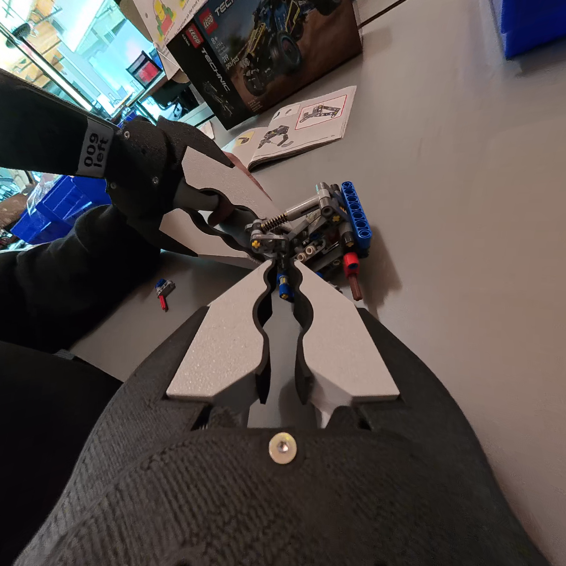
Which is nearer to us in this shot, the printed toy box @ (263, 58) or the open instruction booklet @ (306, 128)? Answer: open instruction booklet
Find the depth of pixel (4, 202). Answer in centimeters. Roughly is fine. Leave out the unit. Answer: 137
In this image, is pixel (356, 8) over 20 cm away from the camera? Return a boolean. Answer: true
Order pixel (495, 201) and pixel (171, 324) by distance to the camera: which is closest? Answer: pixel (495, 201)
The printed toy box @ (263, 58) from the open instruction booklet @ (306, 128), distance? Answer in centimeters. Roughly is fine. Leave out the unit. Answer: 16
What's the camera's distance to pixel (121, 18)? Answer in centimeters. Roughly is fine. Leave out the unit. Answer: 379
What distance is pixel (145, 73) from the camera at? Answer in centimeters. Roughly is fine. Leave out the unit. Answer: 357
